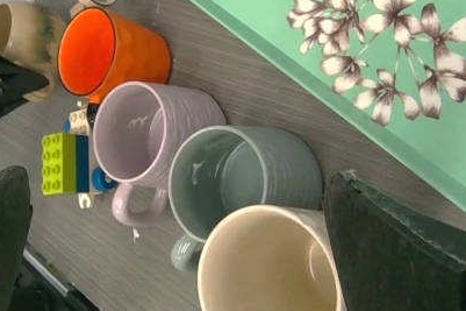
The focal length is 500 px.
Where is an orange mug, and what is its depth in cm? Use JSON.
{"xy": [114, 52], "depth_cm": 46.6}
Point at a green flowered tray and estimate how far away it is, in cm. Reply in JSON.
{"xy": [429, 4], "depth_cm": 37.3}
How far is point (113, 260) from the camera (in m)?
0.554
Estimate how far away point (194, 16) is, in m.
0.521
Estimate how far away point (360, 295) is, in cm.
11.8
